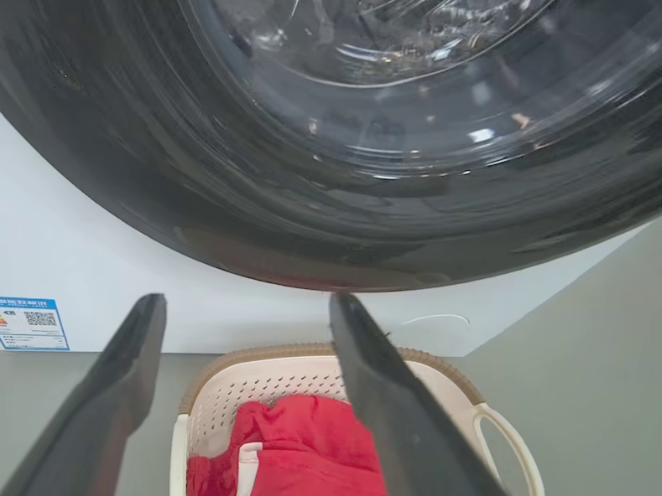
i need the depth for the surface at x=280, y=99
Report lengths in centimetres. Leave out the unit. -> 25.0
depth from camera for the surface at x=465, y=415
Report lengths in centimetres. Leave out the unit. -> 39.1
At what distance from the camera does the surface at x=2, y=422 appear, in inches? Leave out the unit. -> 13.6
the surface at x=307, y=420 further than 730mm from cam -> No
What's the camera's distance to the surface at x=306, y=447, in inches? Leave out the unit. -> 14.3
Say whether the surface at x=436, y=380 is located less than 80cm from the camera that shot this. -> Yes
